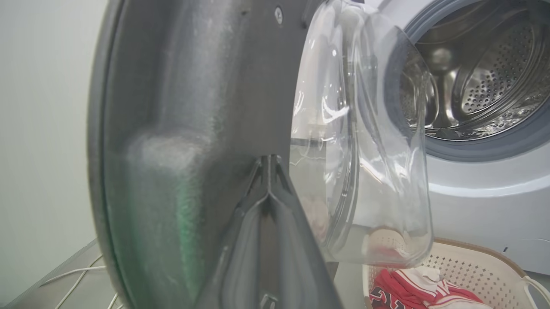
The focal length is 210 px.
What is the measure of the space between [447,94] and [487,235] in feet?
1.530

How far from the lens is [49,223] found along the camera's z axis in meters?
0.742

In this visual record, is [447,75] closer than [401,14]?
No

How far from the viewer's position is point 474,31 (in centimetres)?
58.4

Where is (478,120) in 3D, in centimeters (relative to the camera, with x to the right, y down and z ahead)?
(68.3, -9.0, 67.5)

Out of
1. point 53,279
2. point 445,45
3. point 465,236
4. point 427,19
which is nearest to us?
point 427,19

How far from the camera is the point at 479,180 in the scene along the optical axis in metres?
0.446

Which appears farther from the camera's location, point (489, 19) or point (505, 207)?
point (489, 19)

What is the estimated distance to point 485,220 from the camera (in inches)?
18.09

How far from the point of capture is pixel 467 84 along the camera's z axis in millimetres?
666

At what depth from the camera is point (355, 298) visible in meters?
0.505

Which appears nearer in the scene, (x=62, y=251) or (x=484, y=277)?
(x=484, y=277)

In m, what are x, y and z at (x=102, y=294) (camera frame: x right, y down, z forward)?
(-0.610, 0.525, 0.715)

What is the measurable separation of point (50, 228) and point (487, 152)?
1.362 metres

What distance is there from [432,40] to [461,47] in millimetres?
90

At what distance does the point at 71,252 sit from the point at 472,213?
54.98 inches

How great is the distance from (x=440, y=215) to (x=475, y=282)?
0.157m

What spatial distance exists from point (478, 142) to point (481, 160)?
3.8 centimetres

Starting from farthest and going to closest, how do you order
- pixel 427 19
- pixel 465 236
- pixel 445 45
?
pixel 445 45
pixel 465 236
pixel 427 19

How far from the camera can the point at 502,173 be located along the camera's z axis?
420mm

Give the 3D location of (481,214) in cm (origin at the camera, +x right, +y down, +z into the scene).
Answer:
(47.3, 15.3, 45.8)

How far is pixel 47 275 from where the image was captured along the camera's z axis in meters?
0.799

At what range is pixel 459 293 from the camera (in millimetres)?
442
